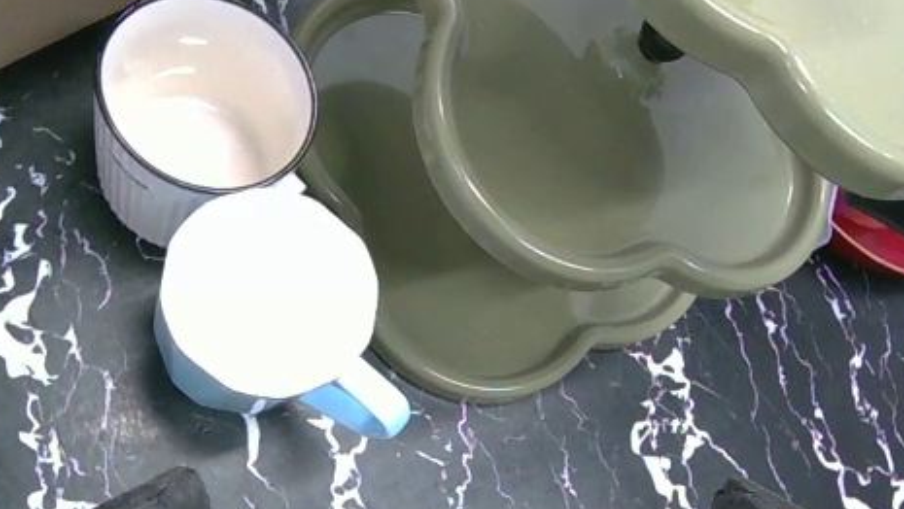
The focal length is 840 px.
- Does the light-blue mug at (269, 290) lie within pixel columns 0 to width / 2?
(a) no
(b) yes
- b
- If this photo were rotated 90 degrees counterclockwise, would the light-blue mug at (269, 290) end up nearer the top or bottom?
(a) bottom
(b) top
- a
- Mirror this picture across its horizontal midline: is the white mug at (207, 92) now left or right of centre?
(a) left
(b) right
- a
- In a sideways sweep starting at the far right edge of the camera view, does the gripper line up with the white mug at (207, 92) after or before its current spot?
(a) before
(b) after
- b
